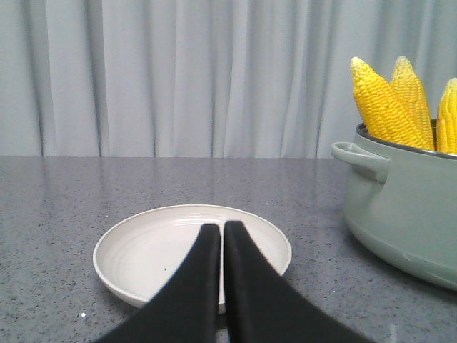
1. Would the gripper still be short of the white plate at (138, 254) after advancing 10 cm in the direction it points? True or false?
true
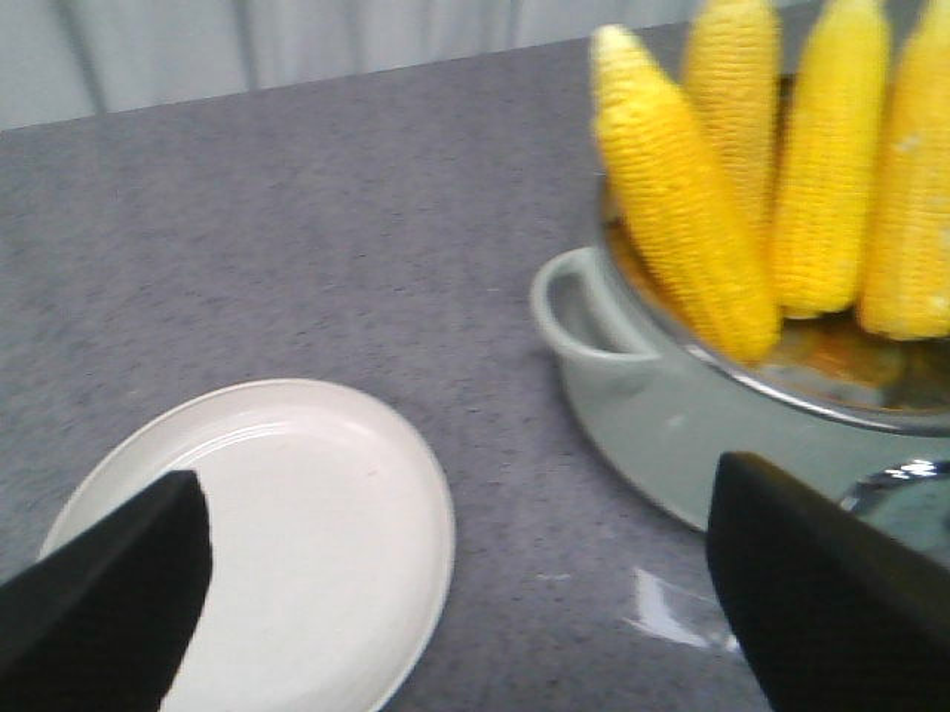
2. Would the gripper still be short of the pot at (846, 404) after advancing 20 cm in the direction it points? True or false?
false
